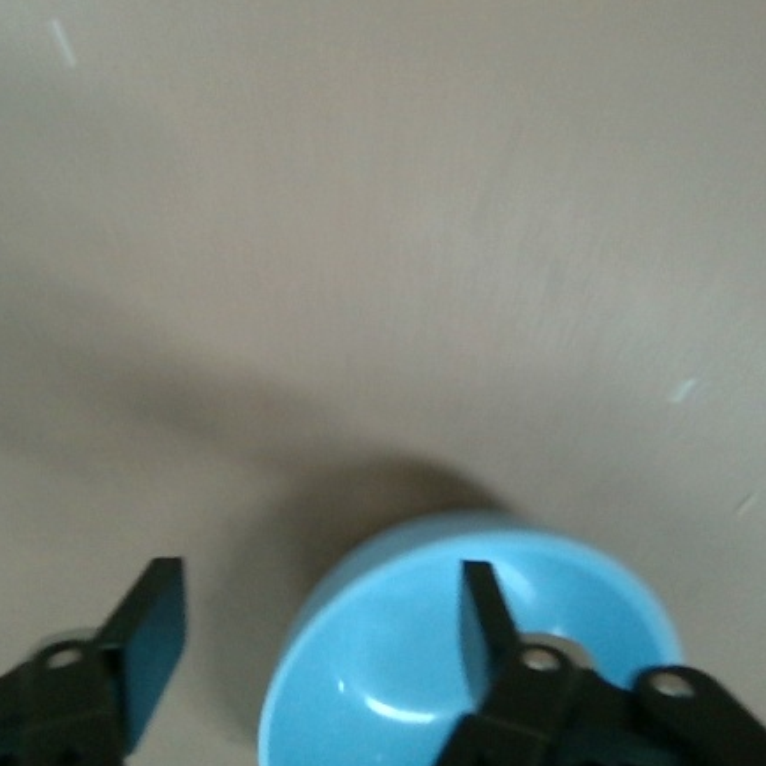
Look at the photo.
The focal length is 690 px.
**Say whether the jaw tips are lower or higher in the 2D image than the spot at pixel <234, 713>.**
In the 2D image, the jaw tips appear higher than the spot at pixel <234, 713>.

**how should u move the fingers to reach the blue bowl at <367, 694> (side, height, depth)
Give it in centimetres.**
1.2 cm to the right, 6.4 cm down and 7.4 cm forward to reach the blue bowl at <367, 694>.

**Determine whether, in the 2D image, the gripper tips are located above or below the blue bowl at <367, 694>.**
In the 2D image, the gripper tips are above the blue bowl at <367, 694>.

